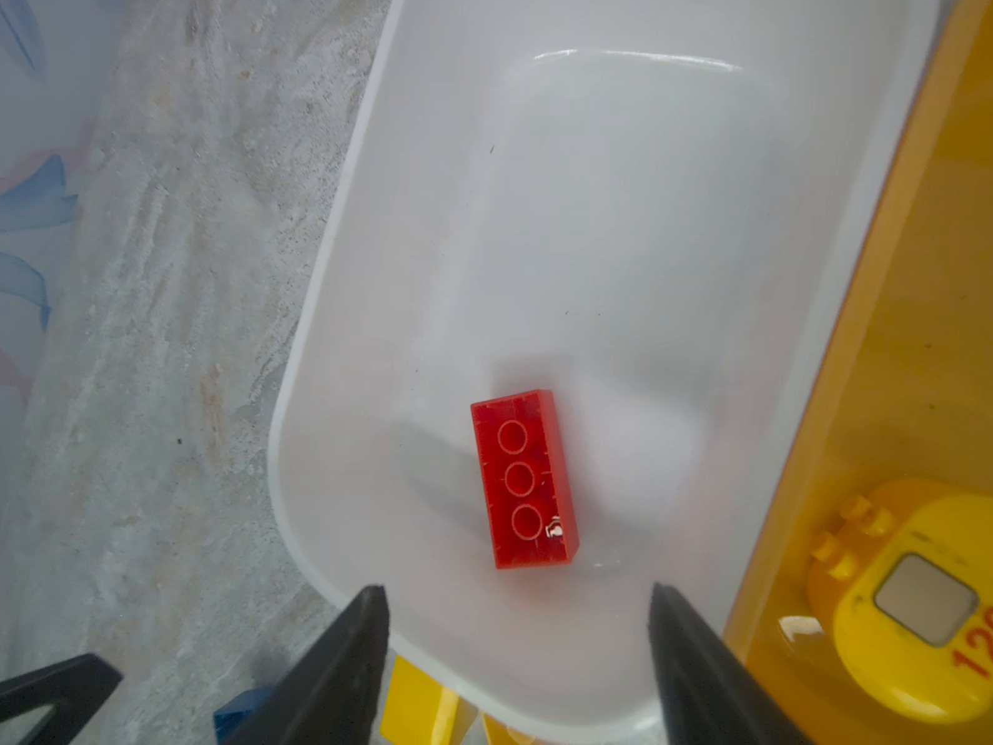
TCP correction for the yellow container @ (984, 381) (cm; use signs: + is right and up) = +15.7, +2.1
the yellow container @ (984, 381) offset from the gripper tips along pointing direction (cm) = 6.1
